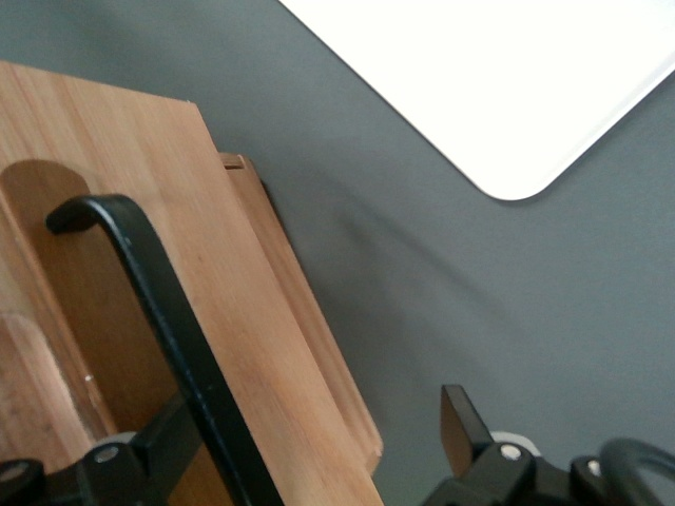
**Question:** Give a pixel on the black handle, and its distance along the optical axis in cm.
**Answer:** x=158, y=306, 11.1 centimetres

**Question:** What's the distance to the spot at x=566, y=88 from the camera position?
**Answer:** about 29.9 centimetres

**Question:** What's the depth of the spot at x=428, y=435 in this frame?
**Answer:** about 40.4 centimetres

